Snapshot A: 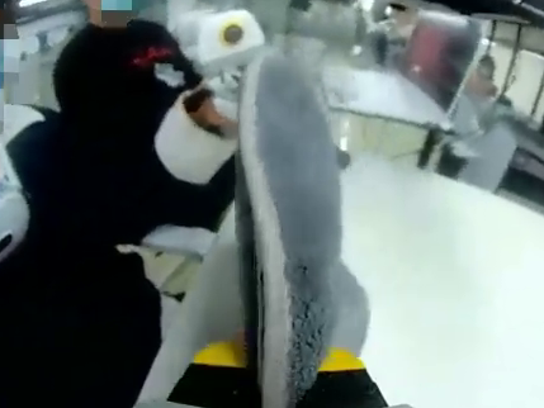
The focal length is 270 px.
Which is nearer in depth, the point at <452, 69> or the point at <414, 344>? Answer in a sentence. It looks like the point at <414, 344> is nearer.
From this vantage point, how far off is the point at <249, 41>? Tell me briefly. Looks like 24.1 cm.
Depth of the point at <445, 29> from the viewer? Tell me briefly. 40.7 cm, roughly.
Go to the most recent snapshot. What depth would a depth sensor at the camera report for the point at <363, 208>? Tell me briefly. Approximately 42.5 cm.
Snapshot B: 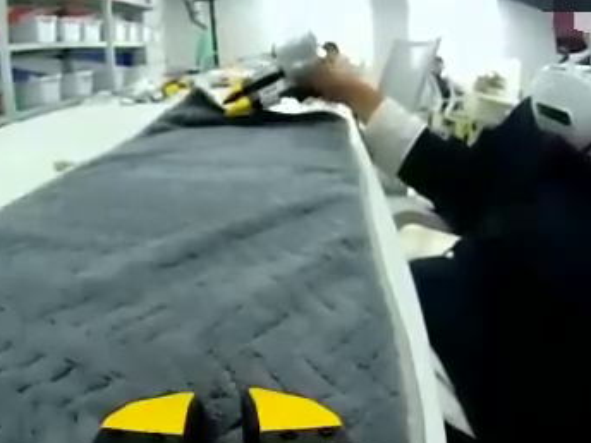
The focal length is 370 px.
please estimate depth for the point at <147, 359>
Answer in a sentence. It's roughly 13.1 cm from the lens.
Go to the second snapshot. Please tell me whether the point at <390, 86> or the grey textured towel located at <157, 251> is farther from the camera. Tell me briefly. Looks like the point at <390, 86>.
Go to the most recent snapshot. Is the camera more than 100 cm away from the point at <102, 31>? yes
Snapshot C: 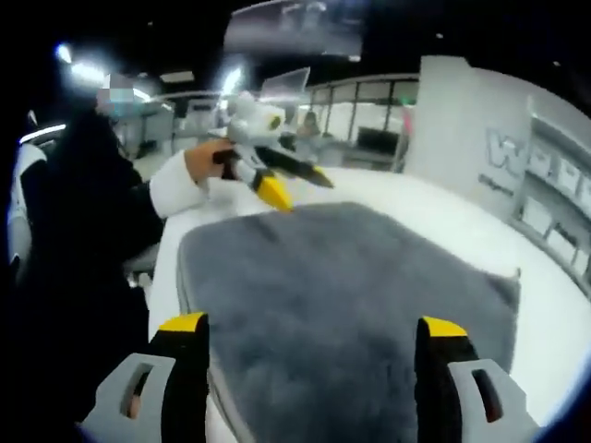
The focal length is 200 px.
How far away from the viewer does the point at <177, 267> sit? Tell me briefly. Close to 16.8 cm.
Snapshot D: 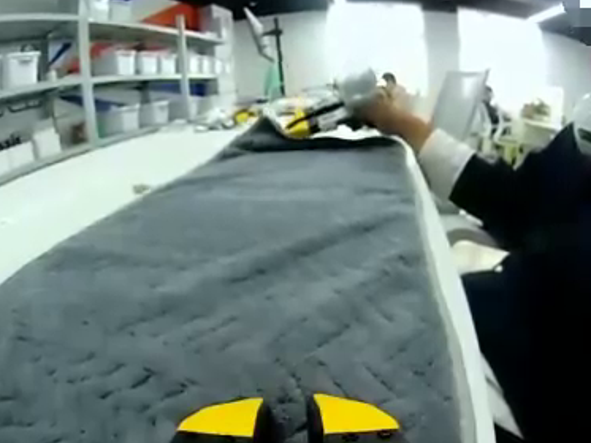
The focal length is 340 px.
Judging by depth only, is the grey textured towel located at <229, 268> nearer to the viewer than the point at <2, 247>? yes
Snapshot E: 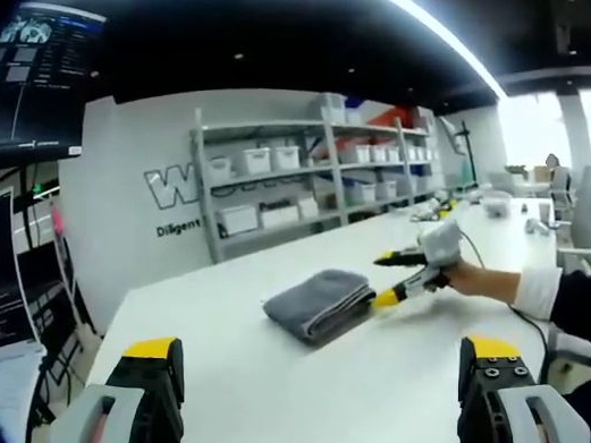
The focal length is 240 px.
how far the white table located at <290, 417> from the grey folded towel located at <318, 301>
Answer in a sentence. It's about 22.5 cm.
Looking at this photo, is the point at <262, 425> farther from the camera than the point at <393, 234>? no
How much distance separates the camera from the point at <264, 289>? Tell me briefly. Roughly 69.0 cm from the viewpoint.
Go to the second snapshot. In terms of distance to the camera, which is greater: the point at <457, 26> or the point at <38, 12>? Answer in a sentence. The point at <457, 26> is deeper.
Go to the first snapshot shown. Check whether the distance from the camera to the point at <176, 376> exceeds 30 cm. no
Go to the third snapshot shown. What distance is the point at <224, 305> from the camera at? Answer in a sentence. The depth is 12.3 cm.
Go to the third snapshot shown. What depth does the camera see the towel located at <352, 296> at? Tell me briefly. 14.9 cm, roughly.
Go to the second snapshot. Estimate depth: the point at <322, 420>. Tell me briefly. 9.0 cm or so.
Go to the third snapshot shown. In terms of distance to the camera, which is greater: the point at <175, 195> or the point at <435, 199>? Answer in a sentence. My answer is the point at <435, 199>.
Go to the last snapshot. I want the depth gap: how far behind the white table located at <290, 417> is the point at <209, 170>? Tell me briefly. 202.2 cm more distance.
